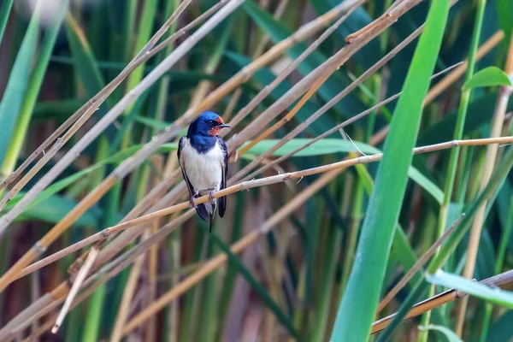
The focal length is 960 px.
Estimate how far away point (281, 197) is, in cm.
128.6
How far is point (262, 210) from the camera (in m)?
1.329
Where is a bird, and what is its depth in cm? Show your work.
Location: (204, 163)
Edge pixels: (203, 112), (210, 232)
Apparent span = √((210 - 203)² + (232 - 112)²) = 120 px
True span ≈ 15.0 cm
Distance from the camera = focal length × true span / apparent span = 960 × 15.0 / 120 = 120.0 cm
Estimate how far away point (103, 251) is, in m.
0.982
